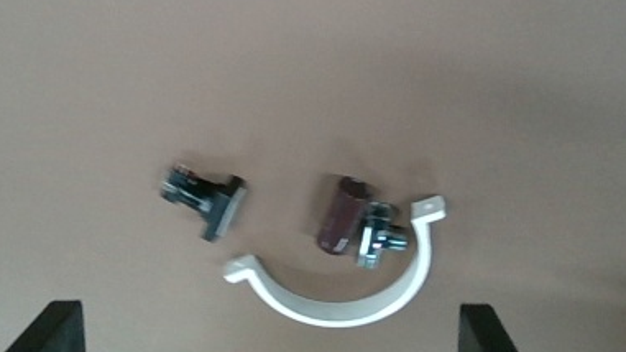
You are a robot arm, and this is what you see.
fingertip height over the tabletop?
340 mm
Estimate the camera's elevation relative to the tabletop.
465 mm
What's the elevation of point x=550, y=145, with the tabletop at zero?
0 mm
